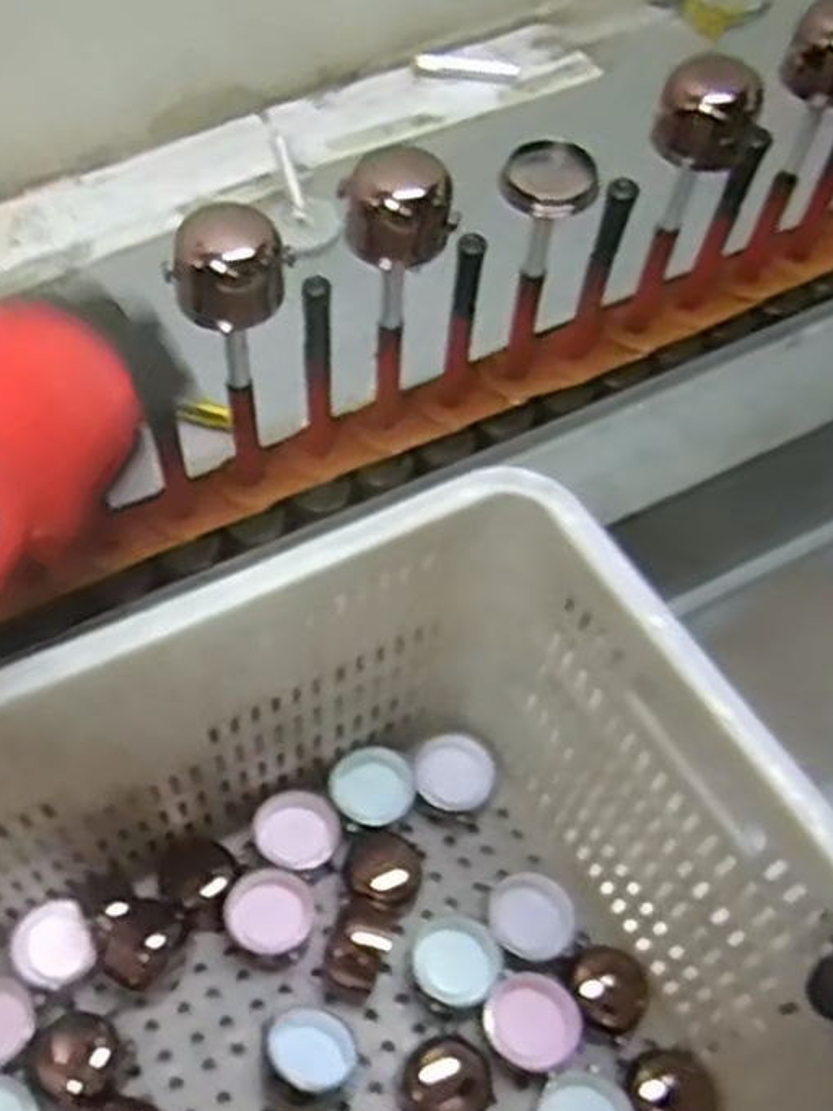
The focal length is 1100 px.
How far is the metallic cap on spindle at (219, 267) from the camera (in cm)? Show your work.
Edges: (226, 202), (226, 334)
Real size ≈ 7.0 cm
Apparent size = 334 - 202 = 132 px
Depth = focal length · real size / apparent size = 1100 · 7.0 / 132 = 58.3 cm
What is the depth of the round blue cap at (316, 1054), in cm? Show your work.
Edges: (262, 1054), (357, 1054)
Real size ≈ 6.0 cm
Apparent size = 357 - 262 = 95 px
Depth = focal length · real size / apparent size = 1100 · 6.0 / 95 = 69.5 cm
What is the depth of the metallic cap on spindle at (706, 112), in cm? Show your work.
Edges: (726, 55), (689, 168)
Real size ≈ 7.0 cm
Apparent size = √((726 - 689)² + (168 - 55)²) = 119 px
Depth = focal length · real size / apparent size = 1100 · 7.0 / 119 = 64.7 cm
